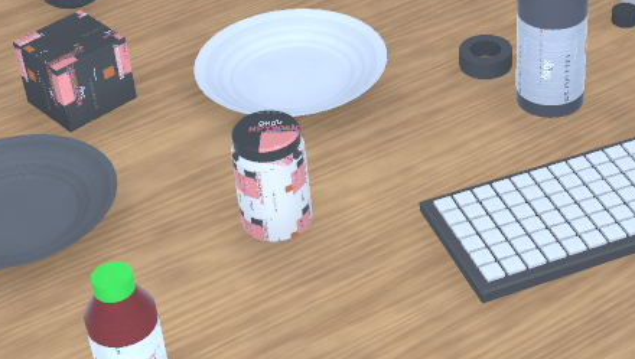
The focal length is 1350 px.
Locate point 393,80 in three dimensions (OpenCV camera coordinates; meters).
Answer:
(0.077, -0.101, 1.368)

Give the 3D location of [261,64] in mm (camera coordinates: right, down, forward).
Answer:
(-57, -119, 1402)

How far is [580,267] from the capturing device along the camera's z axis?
1122mm

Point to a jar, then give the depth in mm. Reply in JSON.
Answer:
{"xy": [272, 176], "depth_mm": 1136}

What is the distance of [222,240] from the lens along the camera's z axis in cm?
119.7

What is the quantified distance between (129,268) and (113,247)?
204 millimetres

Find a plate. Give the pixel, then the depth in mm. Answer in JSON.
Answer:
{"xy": [290, 62], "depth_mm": 1400}

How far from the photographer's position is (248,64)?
140.3 centimetres

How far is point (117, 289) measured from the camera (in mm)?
987

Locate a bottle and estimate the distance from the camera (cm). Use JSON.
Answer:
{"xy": [126, 339], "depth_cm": 100.3}

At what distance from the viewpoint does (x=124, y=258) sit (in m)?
1.189

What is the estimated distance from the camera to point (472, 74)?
53.45 inches

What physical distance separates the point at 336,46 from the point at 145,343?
0.496 m

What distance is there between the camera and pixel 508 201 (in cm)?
118.0

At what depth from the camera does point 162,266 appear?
1177mm
